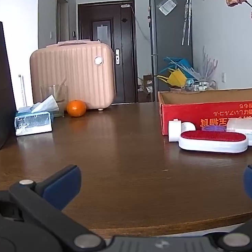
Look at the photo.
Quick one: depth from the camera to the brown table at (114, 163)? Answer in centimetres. 44.7 centimetres
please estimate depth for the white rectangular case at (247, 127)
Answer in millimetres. 464 millimetres
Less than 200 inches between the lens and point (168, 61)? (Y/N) Y
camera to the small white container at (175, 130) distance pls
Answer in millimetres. 512 millimetres
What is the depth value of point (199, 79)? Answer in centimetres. 271.4 centimetres
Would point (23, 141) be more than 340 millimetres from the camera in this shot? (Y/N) Y
